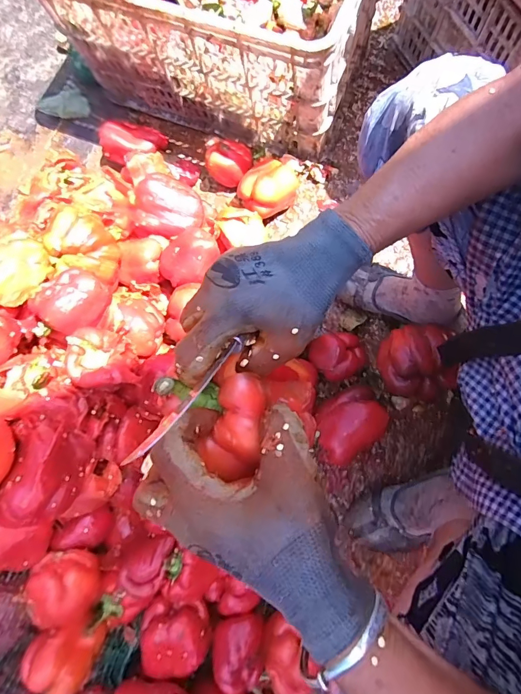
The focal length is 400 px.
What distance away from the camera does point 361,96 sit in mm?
760

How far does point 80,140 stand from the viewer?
814 millimetres

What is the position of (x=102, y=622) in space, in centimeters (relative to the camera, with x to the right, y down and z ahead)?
(-19.8, 34.7, 62.9)

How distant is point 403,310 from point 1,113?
94.3cm

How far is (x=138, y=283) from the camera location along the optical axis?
0.67m

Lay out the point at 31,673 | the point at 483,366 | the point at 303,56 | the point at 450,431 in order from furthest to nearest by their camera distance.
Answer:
the point at 450,431, the point at 31,673, the point at 303,56, the point at 483,366

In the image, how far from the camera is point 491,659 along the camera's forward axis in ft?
1.01

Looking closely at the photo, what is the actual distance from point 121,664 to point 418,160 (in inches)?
29.36

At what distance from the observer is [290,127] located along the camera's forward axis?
668mm

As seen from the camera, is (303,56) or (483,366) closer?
(483,366)

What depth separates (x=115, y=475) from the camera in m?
0.58

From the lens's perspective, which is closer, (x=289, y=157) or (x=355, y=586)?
(x=355, y=586)

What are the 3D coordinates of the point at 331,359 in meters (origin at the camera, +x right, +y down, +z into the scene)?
(0.121, 0.012, 0.662)

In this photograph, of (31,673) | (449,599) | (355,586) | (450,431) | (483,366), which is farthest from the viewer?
(450,431)

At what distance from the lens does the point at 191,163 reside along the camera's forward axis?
793 mm

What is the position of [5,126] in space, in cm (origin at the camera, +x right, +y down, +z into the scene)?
(-54.4, -48.5, 85.3)

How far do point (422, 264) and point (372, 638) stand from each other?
0.44 m

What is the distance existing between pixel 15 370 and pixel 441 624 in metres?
0.51

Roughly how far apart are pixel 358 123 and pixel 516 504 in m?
0.72

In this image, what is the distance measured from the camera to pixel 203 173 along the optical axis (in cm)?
77.8

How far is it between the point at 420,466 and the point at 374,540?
0.13 meters

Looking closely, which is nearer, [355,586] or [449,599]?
[355,586]

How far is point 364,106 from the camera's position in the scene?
75.9 cm
